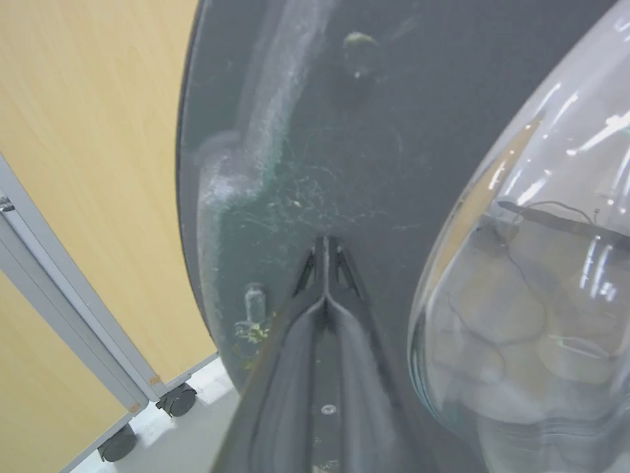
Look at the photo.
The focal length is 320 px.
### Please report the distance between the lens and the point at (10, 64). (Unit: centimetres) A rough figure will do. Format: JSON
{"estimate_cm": 24}

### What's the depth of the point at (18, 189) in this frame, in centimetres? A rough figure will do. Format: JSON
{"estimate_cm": 29}

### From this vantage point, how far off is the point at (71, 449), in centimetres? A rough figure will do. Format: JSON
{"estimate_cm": 45}

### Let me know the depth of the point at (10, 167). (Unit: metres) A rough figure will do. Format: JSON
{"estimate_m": 0.28}

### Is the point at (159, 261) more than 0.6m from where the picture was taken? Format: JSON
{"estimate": false}

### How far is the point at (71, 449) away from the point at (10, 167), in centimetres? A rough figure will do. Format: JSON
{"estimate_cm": 40}

